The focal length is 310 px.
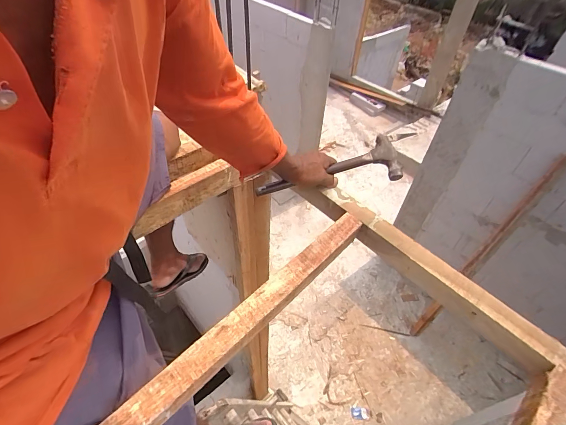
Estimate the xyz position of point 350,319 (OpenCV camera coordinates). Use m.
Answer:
(0.538, 0.849, 2.500)

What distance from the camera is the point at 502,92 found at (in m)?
1.657

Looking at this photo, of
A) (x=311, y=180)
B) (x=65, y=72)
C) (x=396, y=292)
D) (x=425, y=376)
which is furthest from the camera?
(x=396, y=292)

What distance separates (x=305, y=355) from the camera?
2.352 metres

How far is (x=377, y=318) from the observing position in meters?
2.544

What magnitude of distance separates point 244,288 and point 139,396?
65.1 centimetres

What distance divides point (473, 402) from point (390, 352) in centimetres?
62.2

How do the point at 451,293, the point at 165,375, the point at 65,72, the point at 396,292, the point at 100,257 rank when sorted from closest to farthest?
1. the point at 65,72
2. the point at 100,257
3. the point at 165,375
4. the point at 451,293
5. the point at 396,292

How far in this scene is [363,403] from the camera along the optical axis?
2152mm

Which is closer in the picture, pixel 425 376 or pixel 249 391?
pixel 249 391

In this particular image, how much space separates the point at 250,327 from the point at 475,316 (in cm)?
34.4

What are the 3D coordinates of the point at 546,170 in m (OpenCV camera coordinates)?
(1.312, -0.208, 1.565)

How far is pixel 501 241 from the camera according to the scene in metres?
1.916

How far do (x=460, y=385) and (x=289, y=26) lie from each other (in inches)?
117.22

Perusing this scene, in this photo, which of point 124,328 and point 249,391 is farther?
point 249,391

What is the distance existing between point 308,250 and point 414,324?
2.333 m

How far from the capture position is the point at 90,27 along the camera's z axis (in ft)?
0.503

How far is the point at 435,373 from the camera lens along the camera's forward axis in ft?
7.476

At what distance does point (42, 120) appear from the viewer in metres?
0.162

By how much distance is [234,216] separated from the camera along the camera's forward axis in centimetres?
79.7

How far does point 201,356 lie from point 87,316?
141 millimetres

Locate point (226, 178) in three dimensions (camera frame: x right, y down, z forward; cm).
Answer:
(-12.1, -7.2, 67.2)

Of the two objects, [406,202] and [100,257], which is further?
[406,202]
